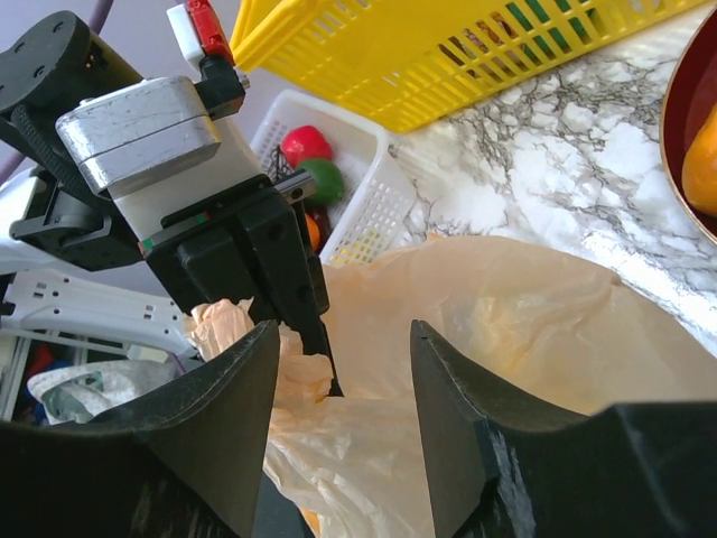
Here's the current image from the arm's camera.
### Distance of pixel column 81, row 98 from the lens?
I'd say 0.186 meters.

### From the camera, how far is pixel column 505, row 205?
Approximately 0.444 meters.

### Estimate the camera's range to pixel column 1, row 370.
The depth is 2.075 meters.

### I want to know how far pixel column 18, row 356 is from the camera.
That's 2.134 meters.

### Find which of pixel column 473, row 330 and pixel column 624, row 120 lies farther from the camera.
Farther: pixel column 624, row 120

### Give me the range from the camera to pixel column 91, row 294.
Somewhere near 0.470 meters.

